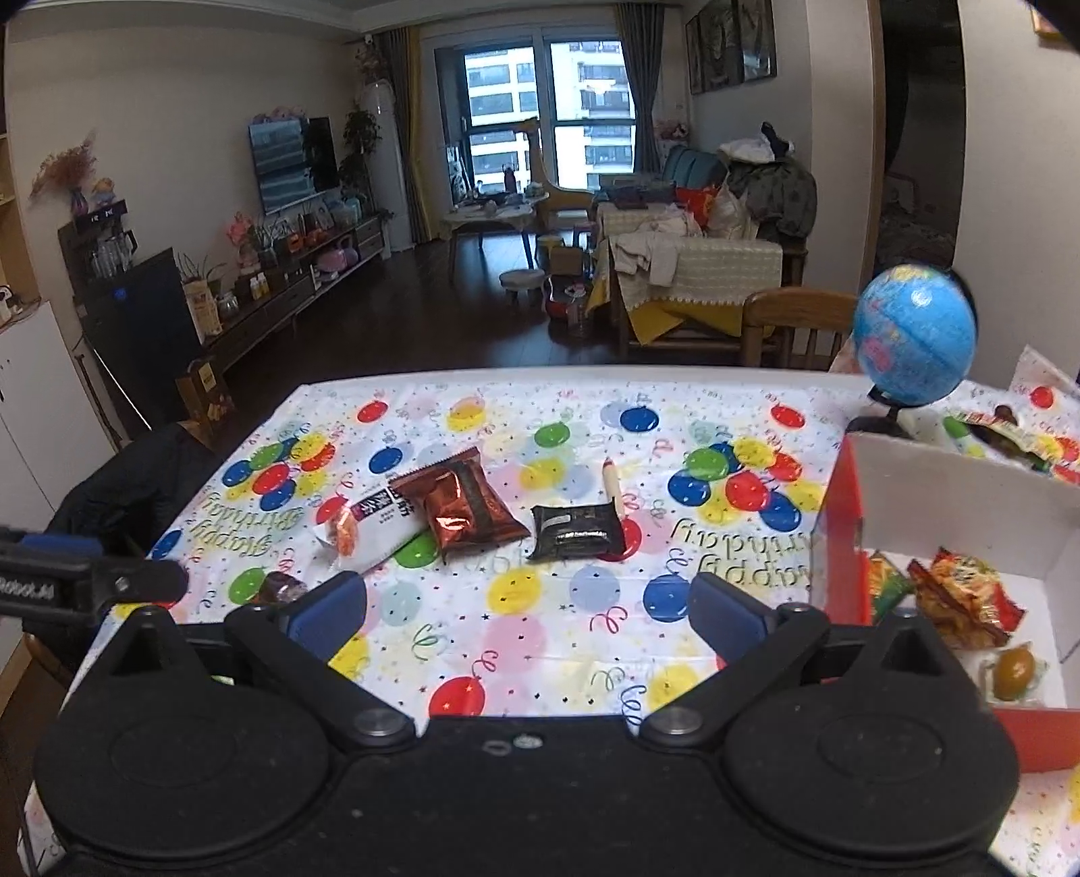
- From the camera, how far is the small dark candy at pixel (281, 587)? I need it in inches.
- Maybe 14.2 in.
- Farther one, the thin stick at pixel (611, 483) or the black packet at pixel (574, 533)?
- the thin stick
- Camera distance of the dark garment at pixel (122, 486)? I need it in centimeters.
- It's roughly 52.2 cm from the lens.
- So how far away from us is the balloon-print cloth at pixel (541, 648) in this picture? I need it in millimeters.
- The balloon-print cloth at pixel (541, 648) sits about 332 mm away.
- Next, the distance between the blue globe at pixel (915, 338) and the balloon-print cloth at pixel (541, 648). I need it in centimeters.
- approx 41.2 cm
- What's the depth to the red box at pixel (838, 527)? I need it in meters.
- 0.300 m, roughly.
